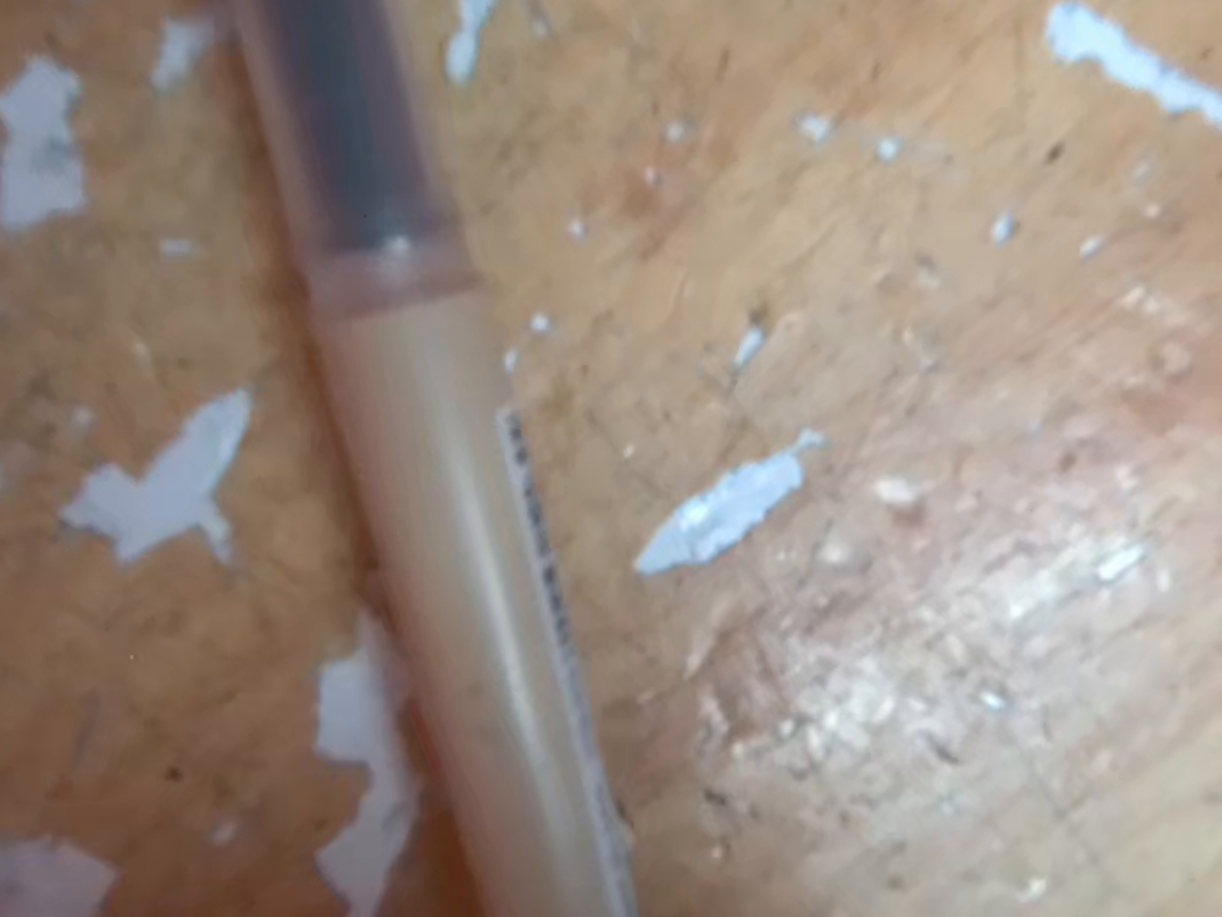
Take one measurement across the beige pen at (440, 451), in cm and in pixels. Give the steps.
Physical size ≈ 1.2 cm
Edges: (349, 475), (518, 432)
Apparent size = √((518 − 349)² + (475 − 432)²) = 174 px
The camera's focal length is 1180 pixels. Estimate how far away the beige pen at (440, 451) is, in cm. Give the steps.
Depth = focal length × physical size / apparent size = 1180 × 1.2 / 174 = 8.1 cm
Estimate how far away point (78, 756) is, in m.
0.085
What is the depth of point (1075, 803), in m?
0.103
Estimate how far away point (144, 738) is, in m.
0.086
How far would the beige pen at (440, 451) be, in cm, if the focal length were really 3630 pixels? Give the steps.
Depth = focal length × physical size / apparent size = 3630 × 1.2 / 174 = 25.0 cm
